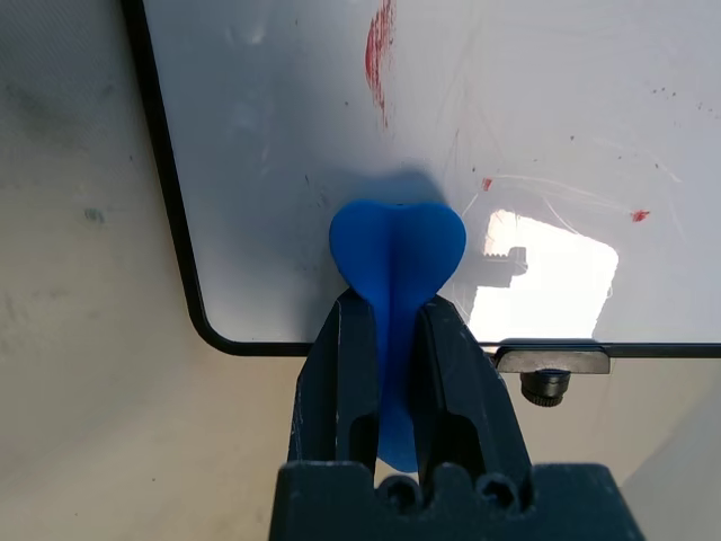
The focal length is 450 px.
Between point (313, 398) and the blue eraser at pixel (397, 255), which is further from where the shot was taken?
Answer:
The blue eraser at pixel (397, 255).
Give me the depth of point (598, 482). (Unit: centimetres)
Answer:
About 6.2 cm from the camera.
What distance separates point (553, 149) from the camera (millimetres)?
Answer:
Its depth is about 116 mm.
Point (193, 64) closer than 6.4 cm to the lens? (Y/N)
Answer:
N.
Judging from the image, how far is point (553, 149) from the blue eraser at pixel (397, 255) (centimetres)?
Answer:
The distance is about 5.1 cm.
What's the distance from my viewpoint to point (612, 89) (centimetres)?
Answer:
11.0 cm, roughly.
